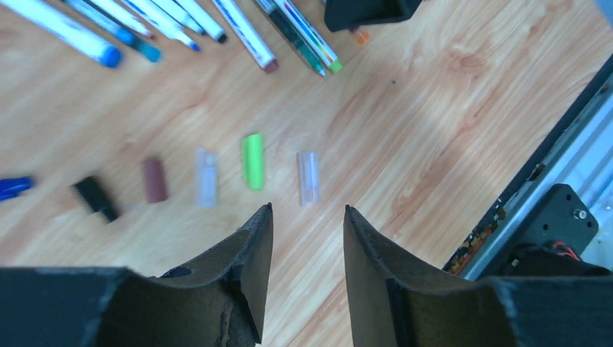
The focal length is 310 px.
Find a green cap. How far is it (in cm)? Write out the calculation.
Pixel: (254, 140)
Edge pixels: (252, 135), (254, 190)
Size in pixels = sqrt((254 - 252)^2 + (190 - 135)^2) = 55 px
True size: about 4.0 cm
Distance from the camera = focal length * true size / size in pixels = 310 * 4.0 / 55 = 22.5 cm
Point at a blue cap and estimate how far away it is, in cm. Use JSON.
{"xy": [111, 57], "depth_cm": 20.5}
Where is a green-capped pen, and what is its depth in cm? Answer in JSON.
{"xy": [284, 22], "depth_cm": 23.5}
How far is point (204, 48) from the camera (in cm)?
22.9
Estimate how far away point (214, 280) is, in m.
0.06
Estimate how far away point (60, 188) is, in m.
0.21
